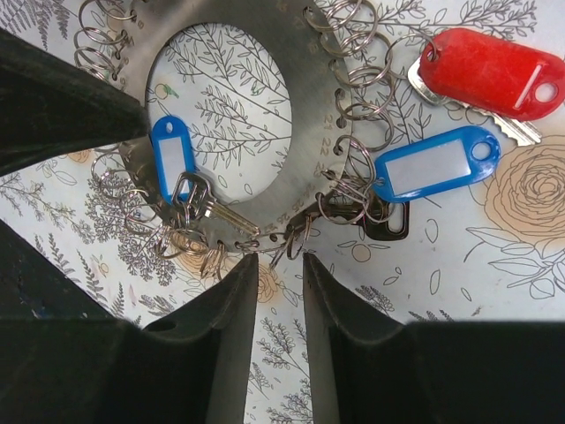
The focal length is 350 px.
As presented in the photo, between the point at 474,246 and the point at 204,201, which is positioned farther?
the point at 204,201

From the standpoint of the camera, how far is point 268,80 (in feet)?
0.514

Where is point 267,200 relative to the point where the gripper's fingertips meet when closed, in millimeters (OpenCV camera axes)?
(-6, -27, 26)

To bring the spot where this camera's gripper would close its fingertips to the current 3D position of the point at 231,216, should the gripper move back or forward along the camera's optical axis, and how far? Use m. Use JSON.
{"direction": "forward", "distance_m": 0.033}

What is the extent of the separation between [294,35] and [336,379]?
13.5 centimetres

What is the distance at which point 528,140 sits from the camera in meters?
0.125

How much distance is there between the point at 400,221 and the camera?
153 mm

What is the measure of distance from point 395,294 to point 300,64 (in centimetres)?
11.4

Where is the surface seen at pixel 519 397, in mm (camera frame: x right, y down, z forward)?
(20, 15, 29)

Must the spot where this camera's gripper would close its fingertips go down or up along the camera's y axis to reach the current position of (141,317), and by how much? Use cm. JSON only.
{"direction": "down", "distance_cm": 5.5}

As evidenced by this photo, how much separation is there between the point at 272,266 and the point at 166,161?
82 mm

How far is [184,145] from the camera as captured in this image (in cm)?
18.4

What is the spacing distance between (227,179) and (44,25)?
14.4cm

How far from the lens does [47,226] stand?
0.263m

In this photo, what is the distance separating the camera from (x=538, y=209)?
0.428 ft

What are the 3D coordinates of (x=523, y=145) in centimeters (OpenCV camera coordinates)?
(8.8, -2.6, 12.6)

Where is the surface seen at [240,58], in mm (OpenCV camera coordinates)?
(-19, -72, 159)

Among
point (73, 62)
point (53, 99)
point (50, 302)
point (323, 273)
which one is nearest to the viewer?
point (53, 99)

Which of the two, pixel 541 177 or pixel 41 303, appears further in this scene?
pixel 41 303

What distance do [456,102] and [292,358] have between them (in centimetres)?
15.9

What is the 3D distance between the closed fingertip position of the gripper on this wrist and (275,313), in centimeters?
6.2

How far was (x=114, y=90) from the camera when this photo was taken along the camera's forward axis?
10.0 cm

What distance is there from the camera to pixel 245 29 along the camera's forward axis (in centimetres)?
15.2

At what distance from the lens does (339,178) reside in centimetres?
15.8

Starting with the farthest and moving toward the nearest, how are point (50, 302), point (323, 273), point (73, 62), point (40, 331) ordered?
point (50, 302) → point (73, 62) → point (323, 273) → point (40, 331)

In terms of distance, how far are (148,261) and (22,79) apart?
6.31 inches

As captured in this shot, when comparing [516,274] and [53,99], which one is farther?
[516,274]
